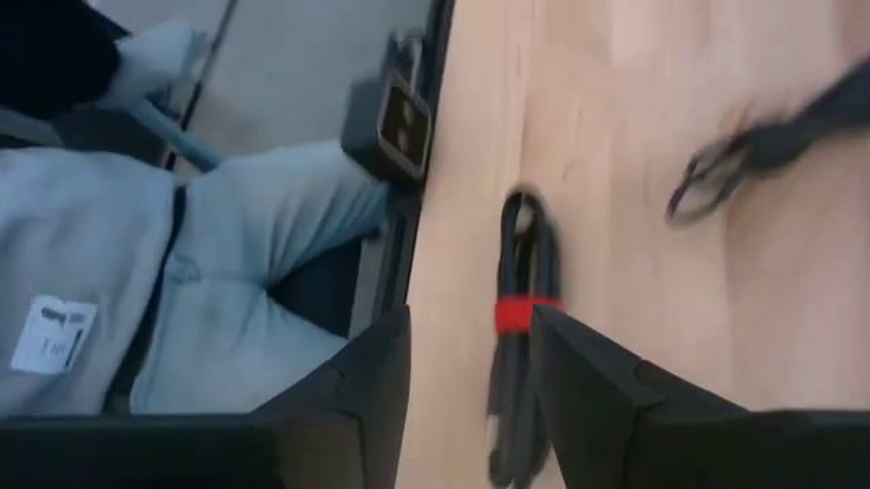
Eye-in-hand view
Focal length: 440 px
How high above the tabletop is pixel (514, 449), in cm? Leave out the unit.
2.5
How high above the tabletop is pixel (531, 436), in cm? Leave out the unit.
2.0
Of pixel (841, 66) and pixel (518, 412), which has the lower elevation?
pixel (841, 66)
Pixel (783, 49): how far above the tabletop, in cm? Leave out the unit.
0.0
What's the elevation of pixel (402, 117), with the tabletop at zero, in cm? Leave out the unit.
3.6
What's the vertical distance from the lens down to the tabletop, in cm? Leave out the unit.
20.7
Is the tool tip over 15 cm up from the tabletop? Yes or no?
no
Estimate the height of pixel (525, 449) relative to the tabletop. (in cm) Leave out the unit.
2.2
